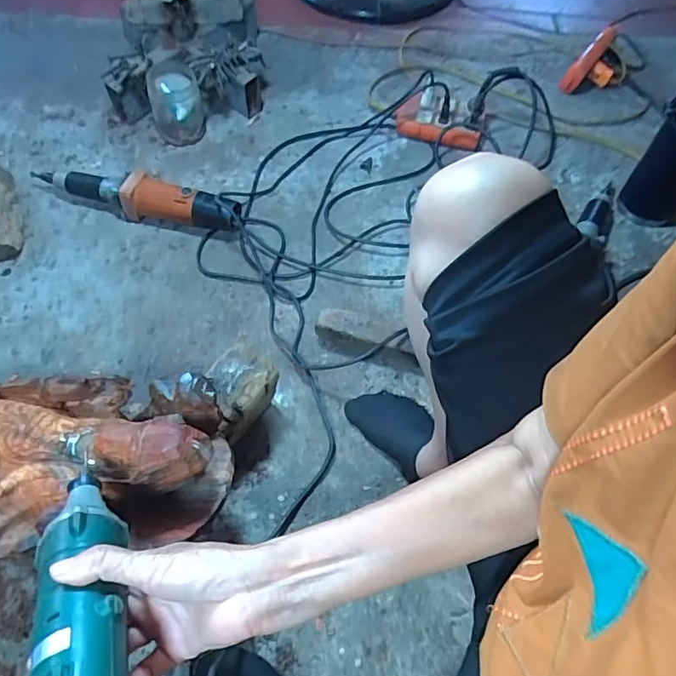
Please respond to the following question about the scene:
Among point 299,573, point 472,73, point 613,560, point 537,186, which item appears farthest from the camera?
point 472,73

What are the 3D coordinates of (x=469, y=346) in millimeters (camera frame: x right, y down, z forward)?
(96, 7, 387)

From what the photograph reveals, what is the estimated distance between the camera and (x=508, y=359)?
0.386 metres

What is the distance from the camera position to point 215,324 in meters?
0.828

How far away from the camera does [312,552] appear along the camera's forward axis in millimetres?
345

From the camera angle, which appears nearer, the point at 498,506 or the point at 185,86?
the point at 498,506

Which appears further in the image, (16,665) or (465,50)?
(465,50)

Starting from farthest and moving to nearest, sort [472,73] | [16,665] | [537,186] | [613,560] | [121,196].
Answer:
[472,73]
[121,196]
[16,665]
[537,186]
[613,560]

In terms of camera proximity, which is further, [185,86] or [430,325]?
[185,86]

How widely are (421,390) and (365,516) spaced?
0.430 metres

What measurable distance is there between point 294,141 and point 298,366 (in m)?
0.513

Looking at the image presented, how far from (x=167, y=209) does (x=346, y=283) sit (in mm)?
332

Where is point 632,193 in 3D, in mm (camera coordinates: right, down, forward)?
(532, -261, 967)

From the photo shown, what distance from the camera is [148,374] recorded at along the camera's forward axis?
77.7 cm

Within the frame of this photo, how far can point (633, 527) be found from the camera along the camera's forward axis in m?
0.273

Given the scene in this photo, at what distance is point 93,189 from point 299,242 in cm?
38.0

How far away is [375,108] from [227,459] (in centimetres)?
84.2

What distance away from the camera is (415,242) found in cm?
42.4

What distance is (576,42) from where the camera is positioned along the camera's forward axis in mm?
1226

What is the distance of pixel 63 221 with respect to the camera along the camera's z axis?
946 millimetres

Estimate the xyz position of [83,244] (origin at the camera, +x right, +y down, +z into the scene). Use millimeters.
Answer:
(-438, -160, 908)

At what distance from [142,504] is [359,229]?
0.620 metres

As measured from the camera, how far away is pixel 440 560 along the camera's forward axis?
14.43 inches
